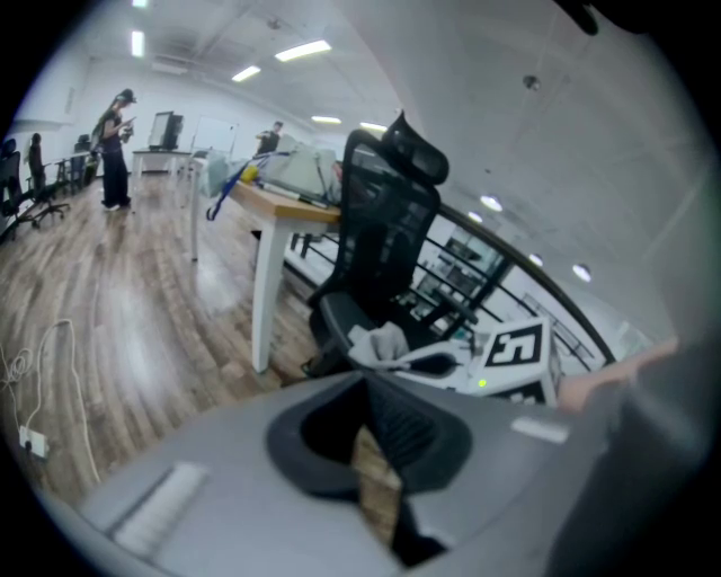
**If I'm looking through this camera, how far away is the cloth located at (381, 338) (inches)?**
9.6 in

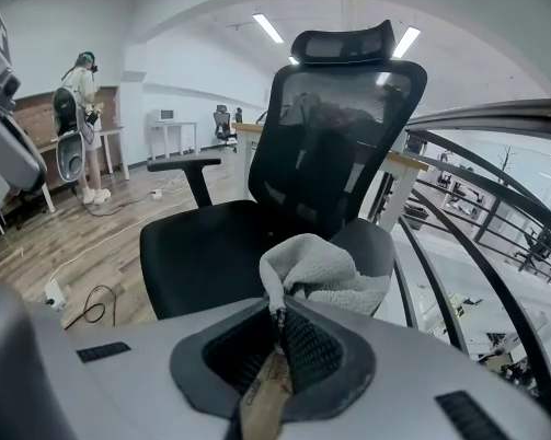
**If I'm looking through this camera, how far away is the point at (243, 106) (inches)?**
177.4 in

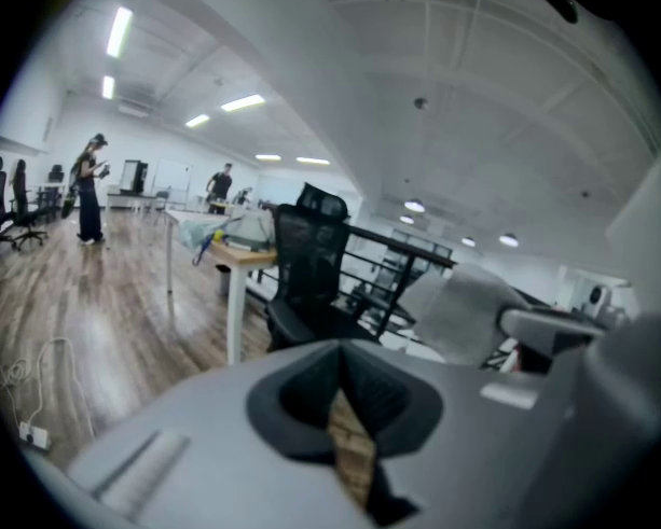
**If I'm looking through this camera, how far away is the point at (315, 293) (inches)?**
37.6 in

